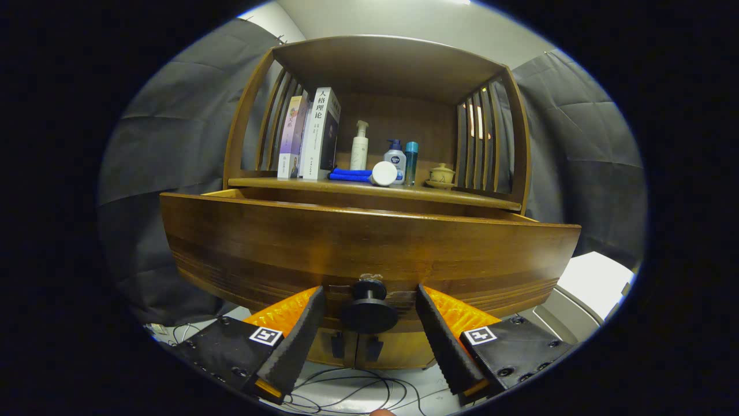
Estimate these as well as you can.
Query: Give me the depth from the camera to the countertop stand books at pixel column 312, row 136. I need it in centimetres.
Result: approx. 37.2 centimeters
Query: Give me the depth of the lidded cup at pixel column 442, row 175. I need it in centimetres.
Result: approx. 48.2 centimeters
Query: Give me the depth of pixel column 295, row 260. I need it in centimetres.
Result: approx. 13.4 centimeters
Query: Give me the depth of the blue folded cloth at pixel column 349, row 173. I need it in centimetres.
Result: approx. 43.5 centimeters
